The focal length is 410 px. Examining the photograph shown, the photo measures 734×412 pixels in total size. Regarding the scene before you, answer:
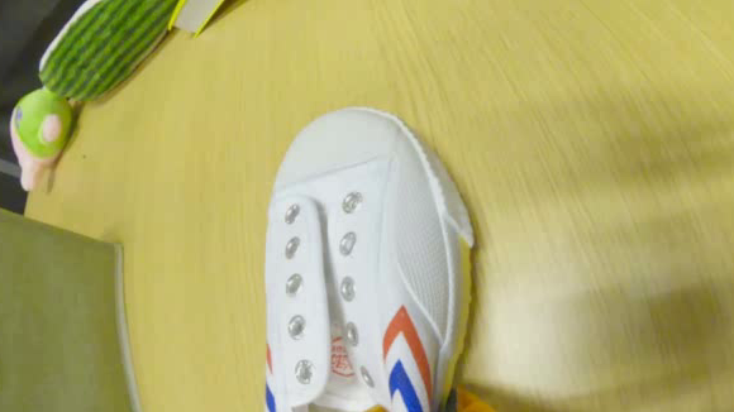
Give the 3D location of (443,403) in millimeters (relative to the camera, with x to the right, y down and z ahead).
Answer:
(25, 77, 124)

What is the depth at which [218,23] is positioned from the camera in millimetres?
413

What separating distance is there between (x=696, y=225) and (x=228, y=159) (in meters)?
0.30

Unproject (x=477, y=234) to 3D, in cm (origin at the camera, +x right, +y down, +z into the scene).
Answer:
(5.0, 1.5, 18.4)

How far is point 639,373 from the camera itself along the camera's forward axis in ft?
0.42

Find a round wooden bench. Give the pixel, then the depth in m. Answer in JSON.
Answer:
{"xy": [610, 157], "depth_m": 0.161}

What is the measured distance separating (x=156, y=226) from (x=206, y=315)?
4.76 inches

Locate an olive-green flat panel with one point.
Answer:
(41, 372)

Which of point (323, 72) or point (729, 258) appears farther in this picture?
point (323, 72)

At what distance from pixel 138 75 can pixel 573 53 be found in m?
0.55

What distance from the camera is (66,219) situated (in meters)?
0.51

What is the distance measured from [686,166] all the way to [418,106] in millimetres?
143

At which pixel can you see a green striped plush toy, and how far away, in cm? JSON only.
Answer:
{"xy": [104, 37], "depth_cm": 42.9}

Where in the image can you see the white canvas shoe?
[370,245]

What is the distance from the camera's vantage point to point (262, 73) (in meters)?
0.32

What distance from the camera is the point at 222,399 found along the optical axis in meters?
0.24

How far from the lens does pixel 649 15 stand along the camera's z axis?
0.17m

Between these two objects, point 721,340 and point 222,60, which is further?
point 222,60

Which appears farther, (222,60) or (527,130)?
(222,60)

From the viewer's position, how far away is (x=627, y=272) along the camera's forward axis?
144 millimetres

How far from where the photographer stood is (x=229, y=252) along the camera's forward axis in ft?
0.89
